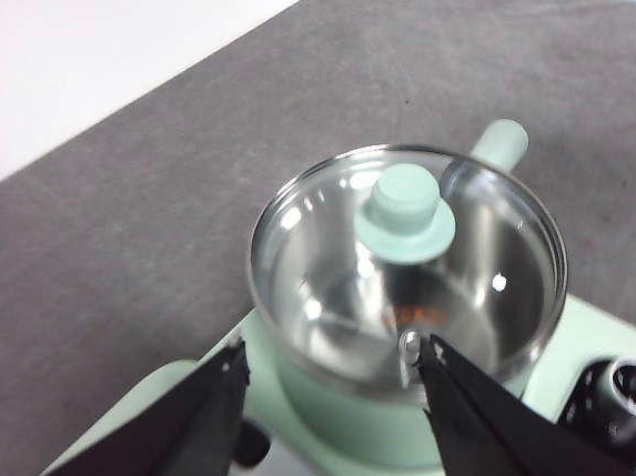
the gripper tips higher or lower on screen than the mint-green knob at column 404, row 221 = lower
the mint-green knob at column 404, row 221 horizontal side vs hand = right
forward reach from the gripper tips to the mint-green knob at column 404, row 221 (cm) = 11
